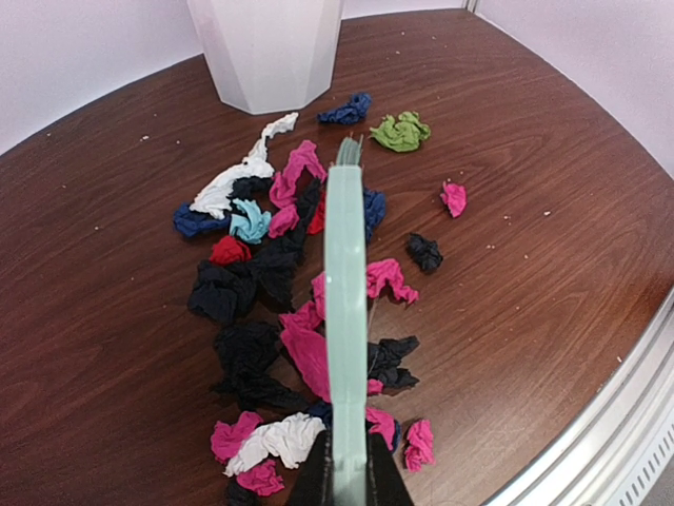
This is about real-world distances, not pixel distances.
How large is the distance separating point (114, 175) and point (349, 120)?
29.7 centimetres

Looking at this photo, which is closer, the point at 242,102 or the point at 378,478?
the point at 378,478

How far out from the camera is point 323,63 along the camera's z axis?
1.287ft

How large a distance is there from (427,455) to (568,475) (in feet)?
0.47

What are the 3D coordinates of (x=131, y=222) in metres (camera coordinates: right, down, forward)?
(-0.229, -0.044, 0.329)

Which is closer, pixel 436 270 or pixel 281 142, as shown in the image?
pixel 436 270

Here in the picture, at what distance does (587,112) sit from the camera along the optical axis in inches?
19.45

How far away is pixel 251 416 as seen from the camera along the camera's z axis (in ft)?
0.77

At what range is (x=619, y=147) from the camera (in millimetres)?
458

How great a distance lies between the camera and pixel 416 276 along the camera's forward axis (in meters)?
0.32

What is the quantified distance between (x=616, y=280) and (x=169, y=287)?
477mm

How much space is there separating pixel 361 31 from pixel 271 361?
0.58 m

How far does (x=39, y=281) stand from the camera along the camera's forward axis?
288 mm

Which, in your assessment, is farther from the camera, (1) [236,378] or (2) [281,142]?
(2) [281,142]

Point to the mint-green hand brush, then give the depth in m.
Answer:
(345, 264), 0.083 m

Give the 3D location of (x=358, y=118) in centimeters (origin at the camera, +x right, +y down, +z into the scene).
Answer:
(1.5, -17.8, 41.0)

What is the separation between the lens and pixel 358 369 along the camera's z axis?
0.08 m

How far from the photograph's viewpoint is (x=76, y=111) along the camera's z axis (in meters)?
0.43
